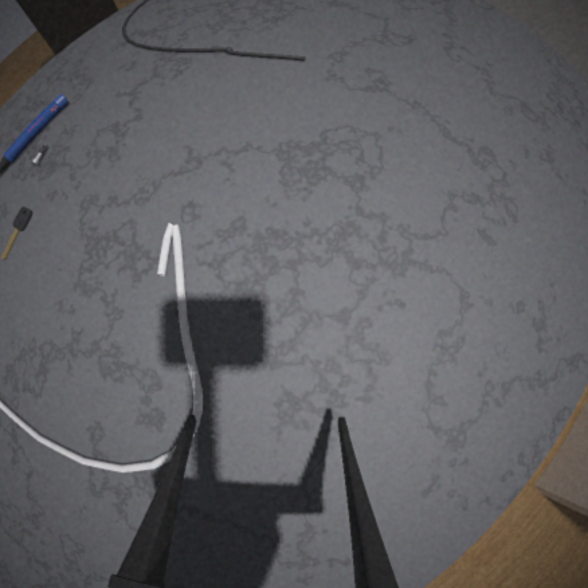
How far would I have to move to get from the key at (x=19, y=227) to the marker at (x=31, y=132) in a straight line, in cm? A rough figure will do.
about 11 centimetres

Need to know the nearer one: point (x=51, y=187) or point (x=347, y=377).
point (x=347, y=377)

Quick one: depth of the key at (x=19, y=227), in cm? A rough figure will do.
about 19 centimetres

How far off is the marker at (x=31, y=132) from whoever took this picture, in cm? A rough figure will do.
about 20 centimetres

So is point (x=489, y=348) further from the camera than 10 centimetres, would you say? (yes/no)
yes

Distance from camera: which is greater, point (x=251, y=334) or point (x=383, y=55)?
point (x=383, y=55)

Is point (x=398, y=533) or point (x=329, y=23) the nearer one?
point (x=398, y=533)

